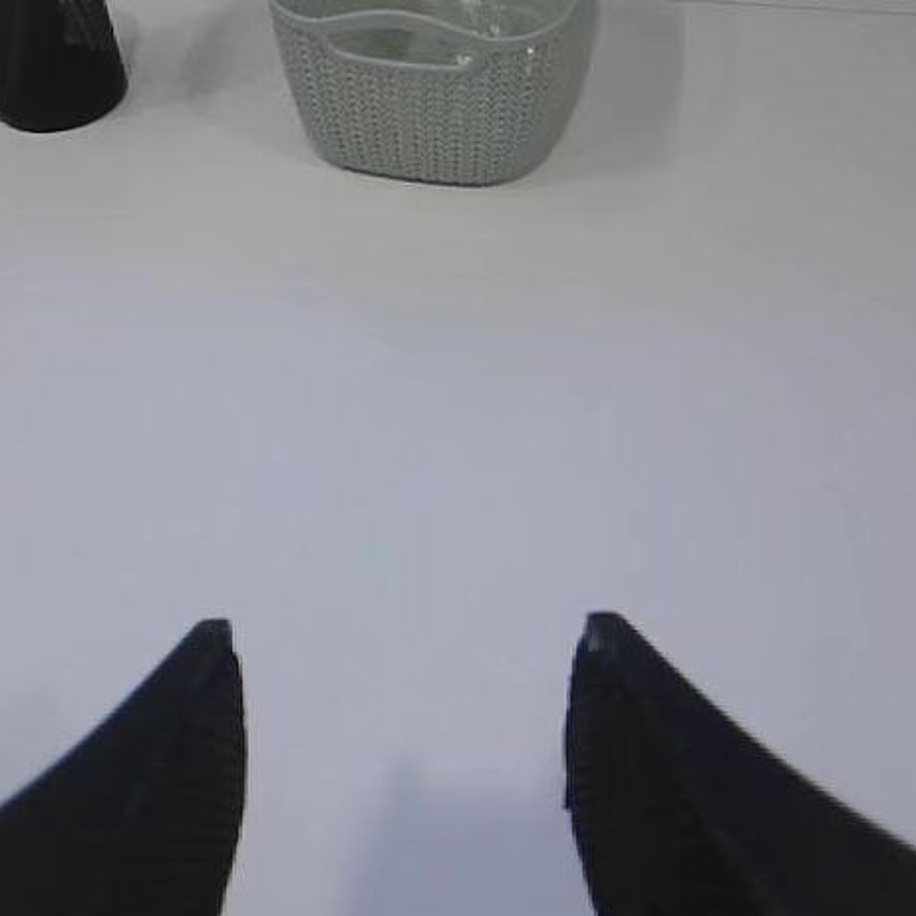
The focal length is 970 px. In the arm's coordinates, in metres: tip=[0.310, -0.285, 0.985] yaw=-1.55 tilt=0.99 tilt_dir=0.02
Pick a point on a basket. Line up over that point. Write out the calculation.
Basket: pixel (434, 90)
Going straight down, the gripper lands at: (392, 899)
Error right in the picture ≈ 0.024 m
Error up in the picture ≈ 0.346 m
Picture right, in the arm's axes = (cos(yaw), sin(yaw)) = (cos(-1.55), sin(-1.55)) = (0.021, -1.000)
Picture up, in the arm's axes = (-sin(yaw), cos(yaw)) = (1.000, 0.021)
Move = error right × picture right + error up × picture up = 0.024 × (0.021, -1.000) + 0.346 × (1.000, 0.021) = (0.347, -0.017) m
New position = tip + move = (0.310, -0.285) + (0.347, -0.017) = (0.657, -0.302) m
Distance to move = √(0.347² + (-0.017)²) = 0.347 m
Lined up to begin with (within 0.02 m)? 0.347 ≥ 0.02, so no
